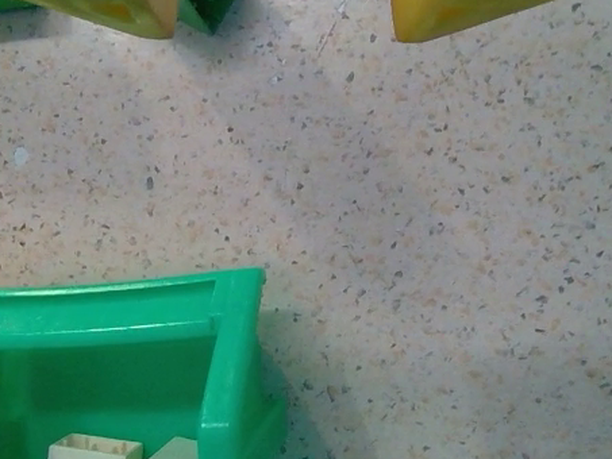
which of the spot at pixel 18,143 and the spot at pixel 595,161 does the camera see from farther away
That's the spot at pixel 18,143.
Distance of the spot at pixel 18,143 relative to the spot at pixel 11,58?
Roughly 4.1 cm in a straight line.
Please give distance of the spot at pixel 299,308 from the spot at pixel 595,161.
I'd say 12.6 cm.
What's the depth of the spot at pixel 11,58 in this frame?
Approximately 23.5 cm.
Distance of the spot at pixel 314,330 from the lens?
20.9 cm, roughly.
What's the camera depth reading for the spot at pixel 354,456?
It's about 20.4 cm away.
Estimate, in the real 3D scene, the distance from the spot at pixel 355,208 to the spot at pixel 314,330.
5.1 cm or so.
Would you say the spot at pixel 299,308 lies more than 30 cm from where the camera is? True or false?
false
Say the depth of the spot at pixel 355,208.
I'd say 21.0 cm.
